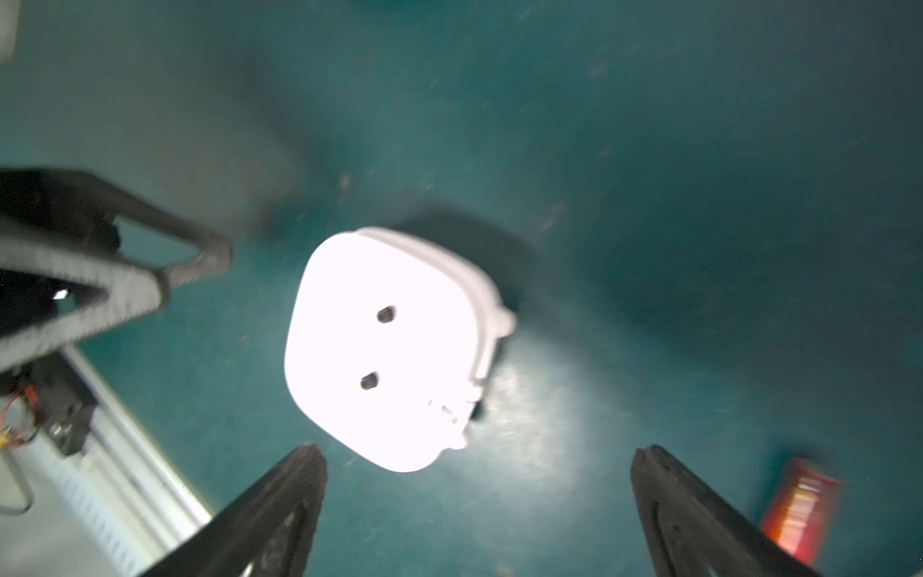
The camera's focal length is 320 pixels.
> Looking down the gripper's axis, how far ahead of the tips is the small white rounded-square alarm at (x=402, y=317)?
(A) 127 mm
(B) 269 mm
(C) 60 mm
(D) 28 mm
(C)
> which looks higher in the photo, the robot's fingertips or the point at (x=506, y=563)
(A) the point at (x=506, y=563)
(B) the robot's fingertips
(B)
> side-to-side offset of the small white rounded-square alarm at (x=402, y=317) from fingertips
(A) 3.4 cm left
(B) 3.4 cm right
(A)
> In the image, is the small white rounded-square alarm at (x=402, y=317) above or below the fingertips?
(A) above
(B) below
(A)
